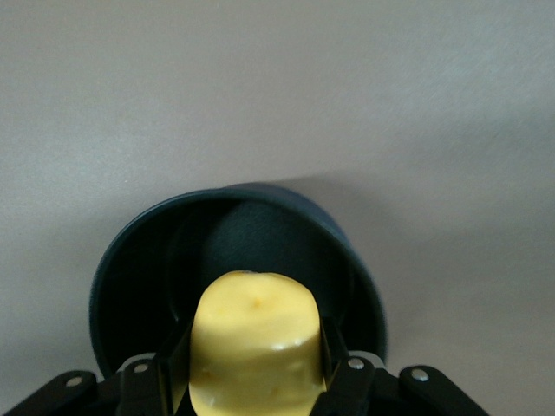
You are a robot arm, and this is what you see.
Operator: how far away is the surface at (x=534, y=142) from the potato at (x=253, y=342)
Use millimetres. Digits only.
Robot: 229
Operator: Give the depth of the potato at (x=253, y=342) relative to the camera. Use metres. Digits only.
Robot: 0.125
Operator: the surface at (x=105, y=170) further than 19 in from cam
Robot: no
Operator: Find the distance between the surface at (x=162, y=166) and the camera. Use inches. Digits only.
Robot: 10.1
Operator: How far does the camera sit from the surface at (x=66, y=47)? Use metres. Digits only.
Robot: 0.250
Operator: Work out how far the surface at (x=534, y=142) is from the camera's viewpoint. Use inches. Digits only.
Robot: 8.9
